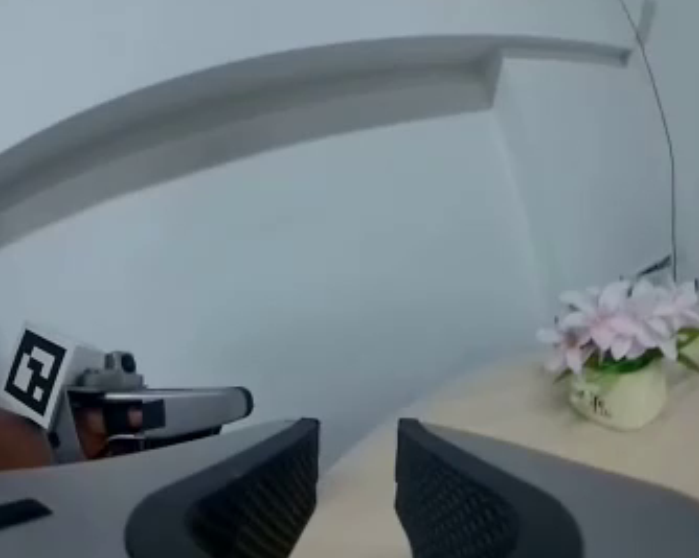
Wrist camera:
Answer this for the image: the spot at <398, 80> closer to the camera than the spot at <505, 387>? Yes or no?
no

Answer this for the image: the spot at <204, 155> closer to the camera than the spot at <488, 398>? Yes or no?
no

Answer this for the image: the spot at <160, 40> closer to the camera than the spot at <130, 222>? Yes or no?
yes

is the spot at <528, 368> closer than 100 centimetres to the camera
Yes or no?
yes

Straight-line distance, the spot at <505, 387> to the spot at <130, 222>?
Measured in 3D, the distance from the spot at <505, 387> to the spot at <130, 222> is 87.1 centimetres.

